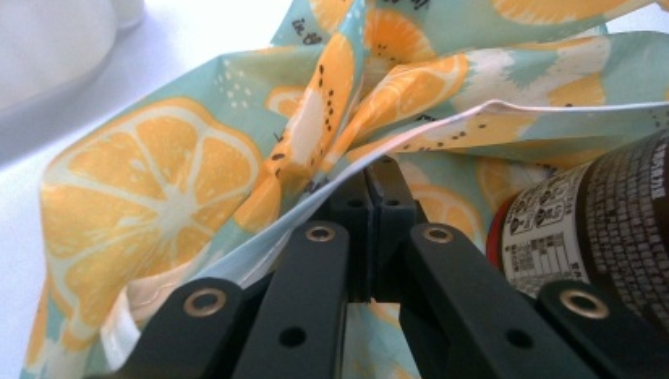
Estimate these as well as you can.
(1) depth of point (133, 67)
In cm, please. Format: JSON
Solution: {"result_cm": 11.2}
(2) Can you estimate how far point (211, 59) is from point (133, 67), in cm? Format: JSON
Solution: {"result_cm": 2.4}
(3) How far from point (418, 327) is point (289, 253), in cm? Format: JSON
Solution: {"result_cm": 3.2}
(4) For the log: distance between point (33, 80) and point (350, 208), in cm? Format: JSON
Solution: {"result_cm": 9.0}
